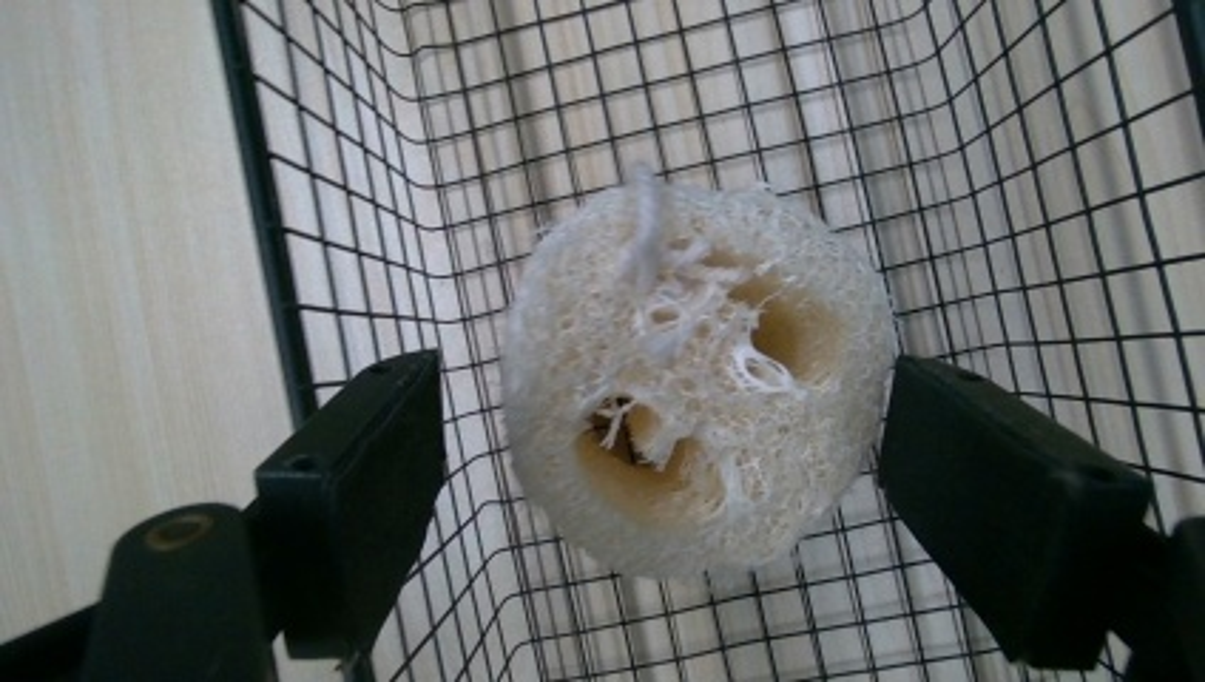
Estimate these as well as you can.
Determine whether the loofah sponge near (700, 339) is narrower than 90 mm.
Yes

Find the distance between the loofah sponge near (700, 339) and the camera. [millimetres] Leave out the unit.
89

